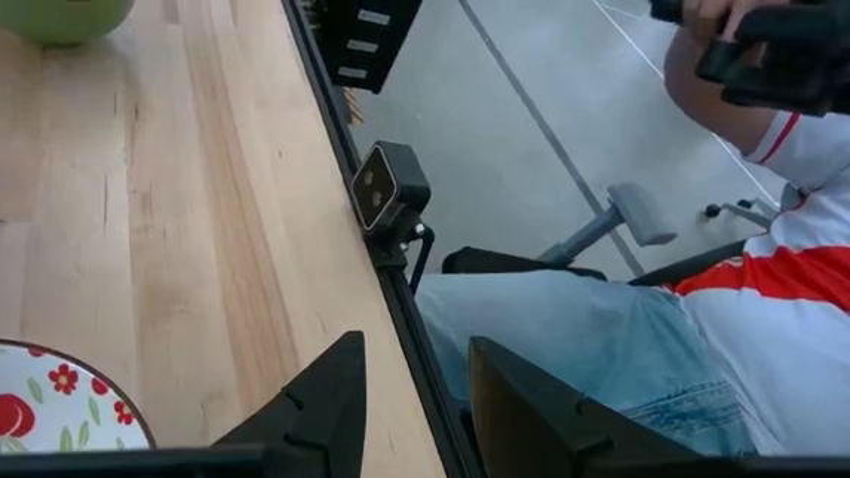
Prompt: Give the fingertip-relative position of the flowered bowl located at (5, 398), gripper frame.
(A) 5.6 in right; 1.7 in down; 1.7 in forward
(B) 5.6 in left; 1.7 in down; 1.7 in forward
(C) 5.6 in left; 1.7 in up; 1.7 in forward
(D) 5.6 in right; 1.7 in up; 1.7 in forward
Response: (B)

